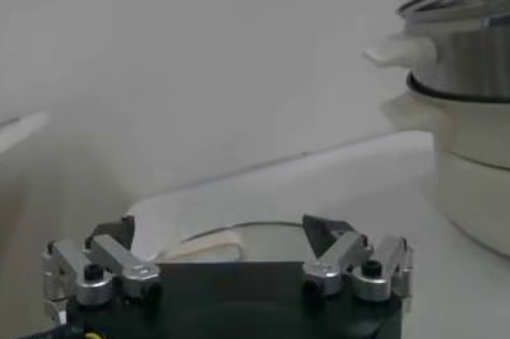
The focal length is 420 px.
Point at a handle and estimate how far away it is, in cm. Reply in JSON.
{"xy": [407, 51], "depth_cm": 34.5}
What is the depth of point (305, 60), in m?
0.69
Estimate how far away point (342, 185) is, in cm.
57.7
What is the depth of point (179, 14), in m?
0.69
